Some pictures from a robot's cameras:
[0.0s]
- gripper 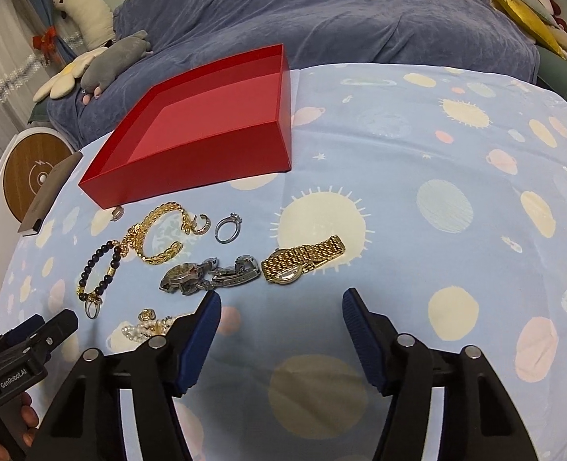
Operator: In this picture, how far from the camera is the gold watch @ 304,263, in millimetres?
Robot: 151mm
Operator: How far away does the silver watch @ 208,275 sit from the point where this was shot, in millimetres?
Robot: 162mm
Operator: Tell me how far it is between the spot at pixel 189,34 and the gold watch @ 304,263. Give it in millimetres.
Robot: 1250mm
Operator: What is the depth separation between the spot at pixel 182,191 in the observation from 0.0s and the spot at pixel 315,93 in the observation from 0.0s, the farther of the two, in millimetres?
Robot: 42mm
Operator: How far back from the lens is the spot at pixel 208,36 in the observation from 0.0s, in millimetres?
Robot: 745mm
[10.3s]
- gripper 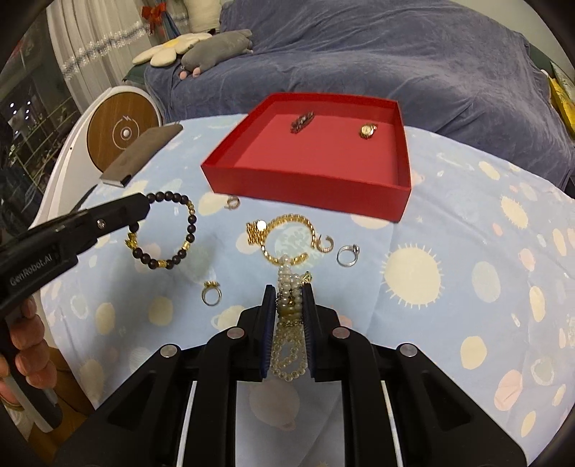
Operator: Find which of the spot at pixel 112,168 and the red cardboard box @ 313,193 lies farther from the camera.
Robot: the spot at pixel 112,168
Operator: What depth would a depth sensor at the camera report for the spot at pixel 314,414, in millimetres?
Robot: 129mm
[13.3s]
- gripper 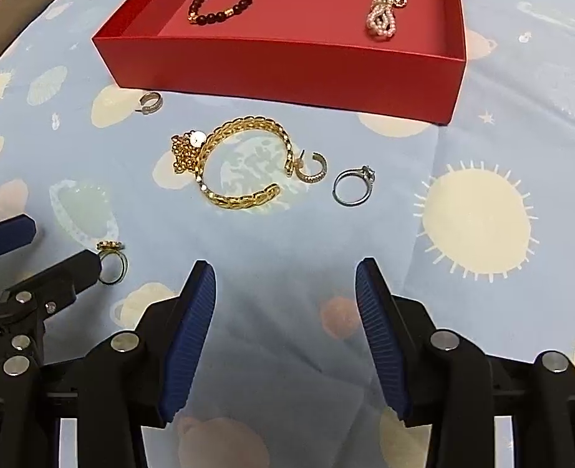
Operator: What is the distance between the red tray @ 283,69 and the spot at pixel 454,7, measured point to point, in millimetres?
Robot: 124mm
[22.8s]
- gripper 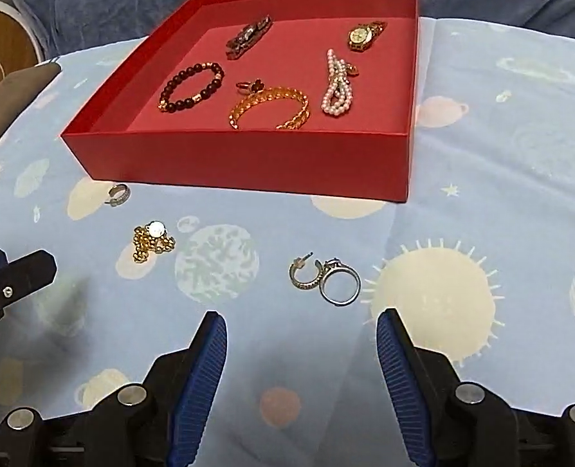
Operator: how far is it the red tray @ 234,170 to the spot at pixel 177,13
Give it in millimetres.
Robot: 236mm
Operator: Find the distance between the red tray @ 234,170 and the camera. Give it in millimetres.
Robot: 229mm
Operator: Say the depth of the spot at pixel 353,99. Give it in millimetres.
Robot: 275mm
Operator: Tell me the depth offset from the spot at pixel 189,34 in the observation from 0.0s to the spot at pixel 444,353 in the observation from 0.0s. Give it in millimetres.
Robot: -756mm
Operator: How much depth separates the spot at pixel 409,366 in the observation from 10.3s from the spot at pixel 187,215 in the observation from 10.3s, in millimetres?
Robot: 220mm
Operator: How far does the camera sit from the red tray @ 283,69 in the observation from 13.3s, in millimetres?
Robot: 201mm
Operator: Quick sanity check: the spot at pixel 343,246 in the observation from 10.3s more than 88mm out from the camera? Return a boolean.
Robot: true
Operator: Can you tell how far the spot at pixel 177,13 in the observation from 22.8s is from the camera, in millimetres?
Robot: 349mm
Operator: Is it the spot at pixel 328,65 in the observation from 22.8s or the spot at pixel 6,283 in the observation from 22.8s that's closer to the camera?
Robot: the spot at pixel 6,283 in the observation from 22.8s
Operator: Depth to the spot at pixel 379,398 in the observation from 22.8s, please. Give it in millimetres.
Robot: 158mm
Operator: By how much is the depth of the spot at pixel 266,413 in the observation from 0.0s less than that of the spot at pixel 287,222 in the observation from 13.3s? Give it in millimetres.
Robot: 89mm
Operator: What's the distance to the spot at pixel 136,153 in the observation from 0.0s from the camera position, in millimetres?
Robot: 293mm
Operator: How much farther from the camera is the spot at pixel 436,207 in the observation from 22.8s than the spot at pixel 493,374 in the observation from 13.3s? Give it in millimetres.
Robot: 136mm
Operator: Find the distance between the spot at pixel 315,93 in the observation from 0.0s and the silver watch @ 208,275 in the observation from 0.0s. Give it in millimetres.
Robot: 237mm
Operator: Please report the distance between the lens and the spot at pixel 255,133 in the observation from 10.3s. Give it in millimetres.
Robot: 351mm
